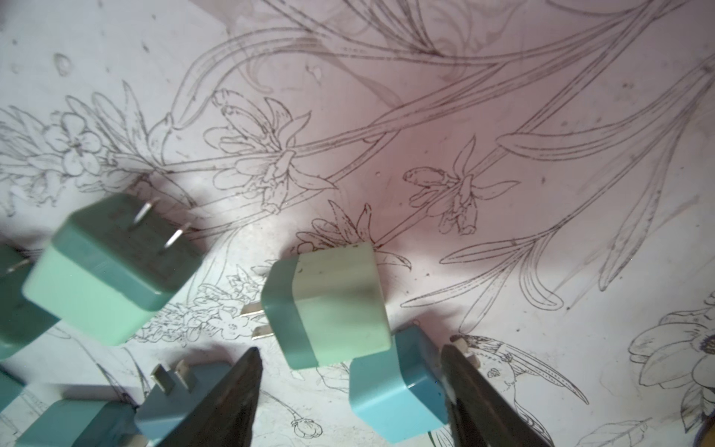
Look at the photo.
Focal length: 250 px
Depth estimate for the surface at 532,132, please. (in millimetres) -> 97 millimetres
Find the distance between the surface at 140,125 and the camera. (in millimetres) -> 95 millimetres
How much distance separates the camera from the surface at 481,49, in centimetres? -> 8.6 centimetres
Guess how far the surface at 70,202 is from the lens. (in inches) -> 4.2 inches
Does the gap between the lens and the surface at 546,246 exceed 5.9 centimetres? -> yes
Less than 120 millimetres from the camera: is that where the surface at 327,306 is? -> yes
